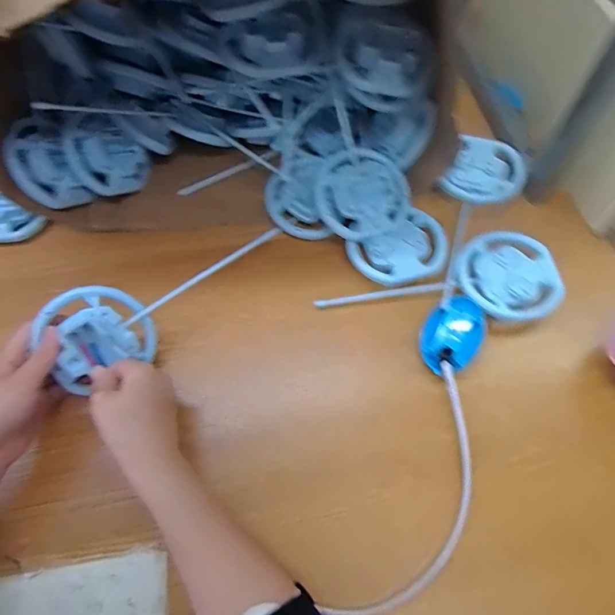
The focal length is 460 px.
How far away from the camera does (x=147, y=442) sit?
355 millimetres

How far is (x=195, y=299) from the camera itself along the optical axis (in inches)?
19.07

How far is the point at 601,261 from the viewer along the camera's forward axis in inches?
19.38

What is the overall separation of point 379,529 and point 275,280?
0.861 ft

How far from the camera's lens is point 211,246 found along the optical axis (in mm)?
523

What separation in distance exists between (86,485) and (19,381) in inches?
4.44

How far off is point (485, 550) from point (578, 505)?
3.52 inches

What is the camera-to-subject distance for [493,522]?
0.39 m

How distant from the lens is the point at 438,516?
38.6cm

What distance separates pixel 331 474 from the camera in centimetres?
41.4

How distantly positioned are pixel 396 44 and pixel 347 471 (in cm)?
40.3

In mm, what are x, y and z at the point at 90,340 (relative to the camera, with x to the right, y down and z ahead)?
(-194, 30, 411)

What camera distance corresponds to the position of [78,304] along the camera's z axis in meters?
0.42

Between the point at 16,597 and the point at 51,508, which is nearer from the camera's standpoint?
the point at 16,597

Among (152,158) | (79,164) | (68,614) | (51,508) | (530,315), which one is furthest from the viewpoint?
(152,158)

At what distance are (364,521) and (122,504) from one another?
21.4cm

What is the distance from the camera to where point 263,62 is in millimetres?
433

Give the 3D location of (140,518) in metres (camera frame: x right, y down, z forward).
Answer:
(-0.146, 0.184, 0.400)

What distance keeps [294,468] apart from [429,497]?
120 mm

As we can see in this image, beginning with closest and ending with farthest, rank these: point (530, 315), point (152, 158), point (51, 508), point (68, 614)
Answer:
point (68, 614) → point (51, 508) → point (530, 315) → point (152, 158)

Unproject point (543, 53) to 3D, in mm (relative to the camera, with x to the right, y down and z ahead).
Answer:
(378, -408, 735)

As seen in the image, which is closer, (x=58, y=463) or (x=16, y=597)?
(x=16, y=597)

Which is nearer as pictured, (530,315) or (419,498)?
(419,498)
